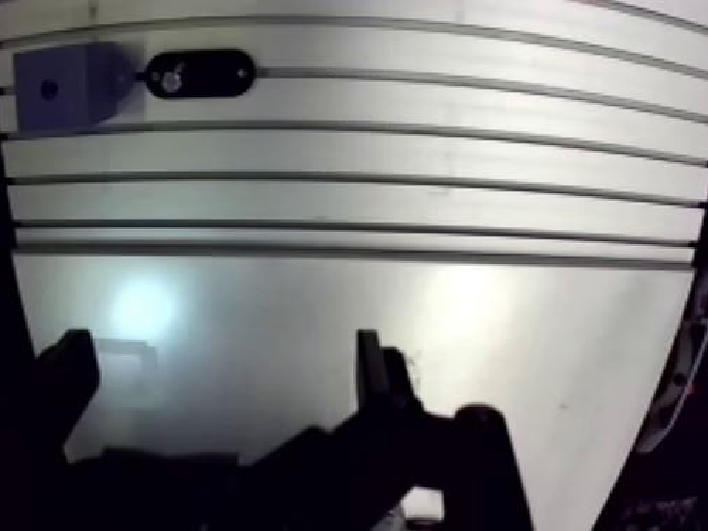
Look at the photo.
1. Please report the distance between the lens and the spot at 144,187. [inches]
The spot at 144,187 is at a depth of 20.0 inches.
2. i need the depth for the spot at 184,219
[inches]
The z-distance from the camera to the spot at 184,219 is 20.8 inches.
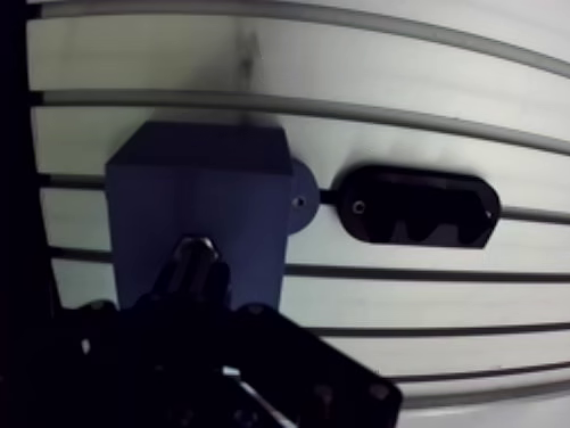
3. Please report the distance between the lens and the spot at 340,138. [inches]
The spot at 340,138 is at a depth of 9.2 inches.
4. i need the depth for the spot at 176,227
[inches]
The z-distance from the camera to the spot at 176,227 is 6.8 inches.
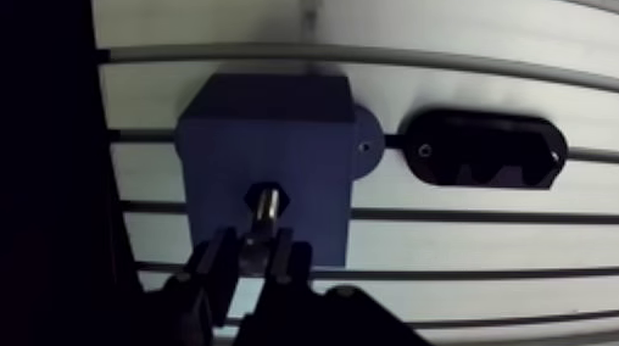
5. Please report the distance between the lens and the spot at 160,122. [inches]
The spot at 160,122 is at a depth of 10.4 inches.
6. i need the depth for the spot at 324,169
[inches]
The z-distance from the camera to the spot at 324,169 is 7.8 inches.
